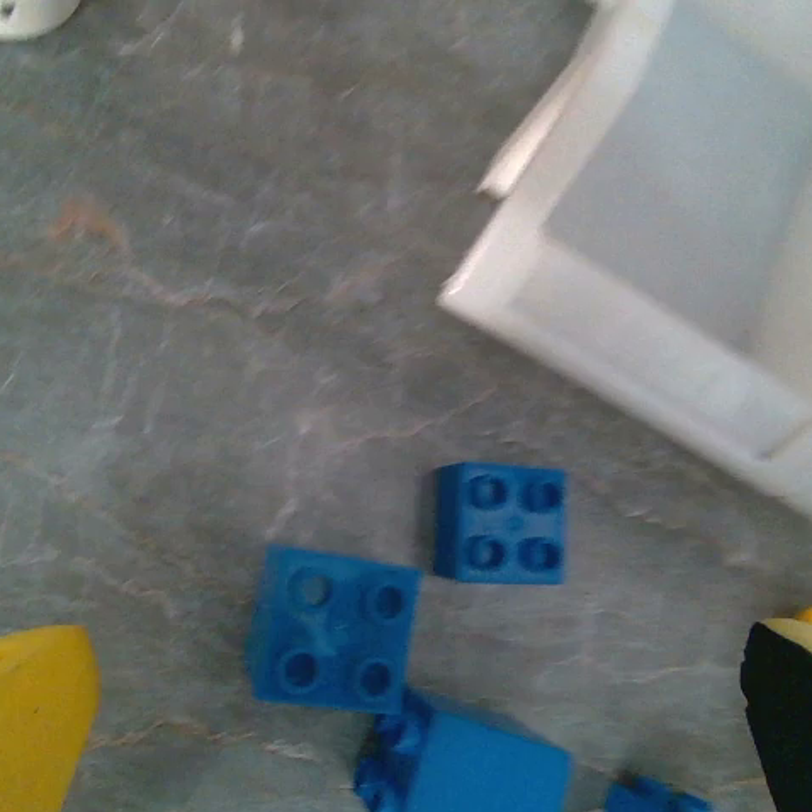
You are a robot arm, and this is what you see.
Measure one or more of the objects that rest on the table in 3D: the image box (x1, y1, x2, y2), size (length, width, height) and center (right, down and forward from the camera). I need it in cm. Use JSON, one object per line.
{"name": "blue toy block", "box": [435, 462, 566, 584], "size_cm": [3.4, 3.1, 2.3], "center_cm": [2.5, 3.3, 18.8]}

